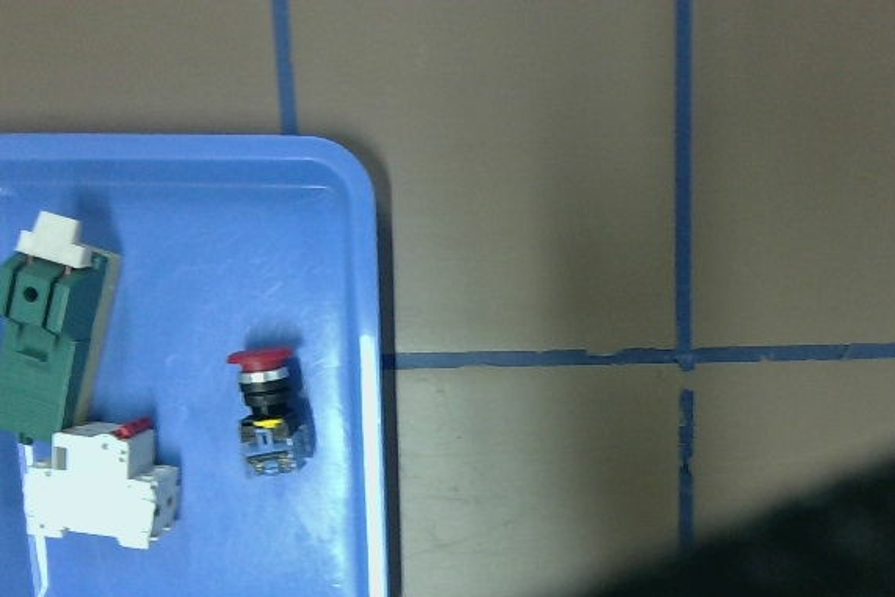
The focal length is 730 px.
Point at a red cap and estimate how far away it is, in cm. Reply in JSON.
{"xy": [267, 359], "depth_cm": 43.7}
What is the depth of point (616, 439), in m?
0.473
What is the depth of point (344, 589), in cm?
48.3
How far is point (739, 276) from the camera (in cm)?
45.7
